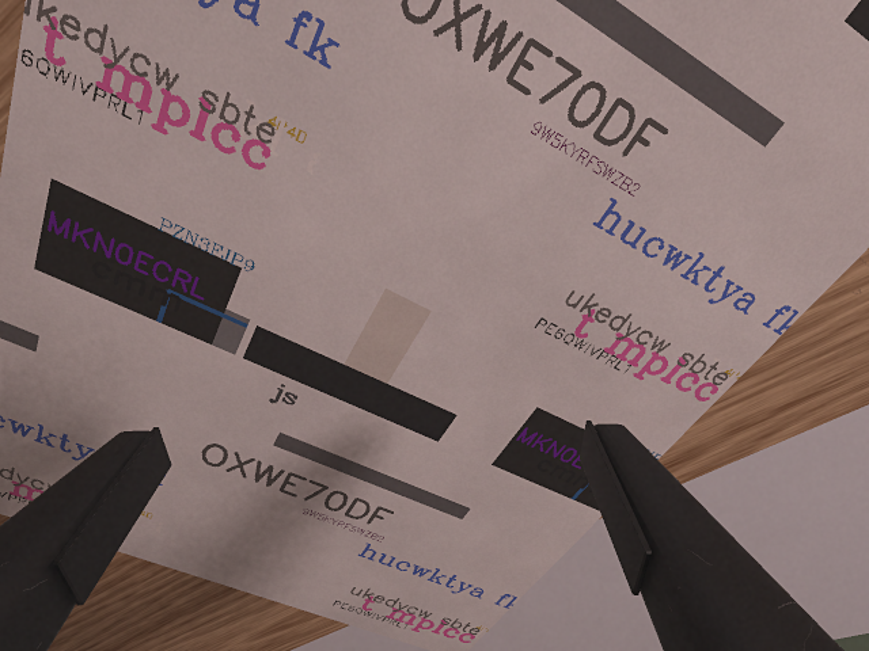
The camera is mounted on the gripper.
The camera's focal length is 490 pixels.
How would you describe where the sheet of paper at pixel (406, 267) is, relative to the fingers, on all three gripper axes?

4 millimetres right; 11 millimetres up; 59 millimetres forward

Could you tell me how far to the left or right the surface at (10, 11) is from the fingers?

82 millimetres left

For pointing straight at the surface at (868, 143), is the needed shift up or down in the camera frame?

Up

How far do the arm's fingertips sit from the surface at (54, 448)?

~142 millimetres

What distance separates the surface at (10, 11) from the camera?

~108 millimetres

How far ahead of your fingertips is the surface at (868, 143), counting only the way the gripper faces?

~58 millimetres

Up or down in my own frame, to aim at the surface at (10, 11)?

Up

